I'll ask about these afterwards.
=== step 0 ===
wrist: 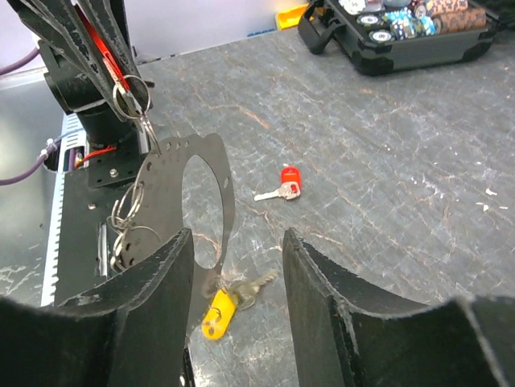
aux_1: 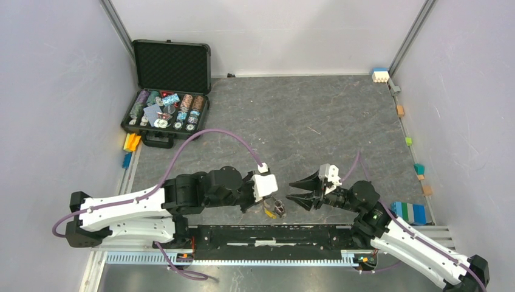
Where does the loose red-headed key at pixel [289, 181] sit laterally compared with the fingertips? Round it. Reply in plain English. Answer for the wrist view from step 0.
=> That's 6 cm to the right.
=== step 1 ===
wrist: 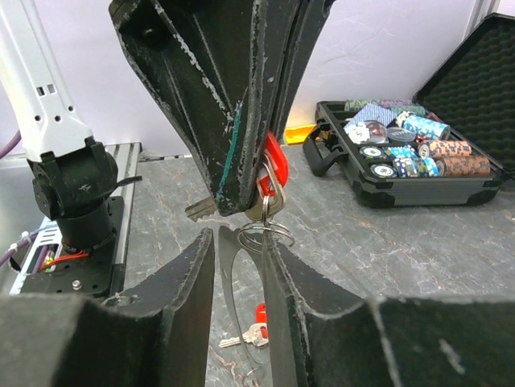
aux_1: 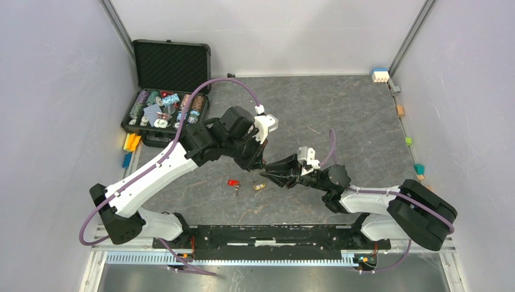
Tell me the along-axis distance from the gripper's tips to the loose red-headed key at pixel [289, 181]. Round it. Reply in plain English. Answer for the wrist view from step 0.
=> The loose red-headed key at pixel [289, 181]: 19 cm.
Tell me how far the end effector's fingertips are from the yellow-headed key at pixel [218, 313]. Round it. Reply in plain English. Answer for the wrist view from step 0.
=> Around 18 cm to the yellow-headed key at pixel [218, 313].
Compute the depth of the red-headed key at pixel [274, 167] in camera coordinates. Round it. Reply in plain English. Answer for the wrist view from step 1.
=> The red-headed key at pixel [274, 167] sits about 12 cm away.
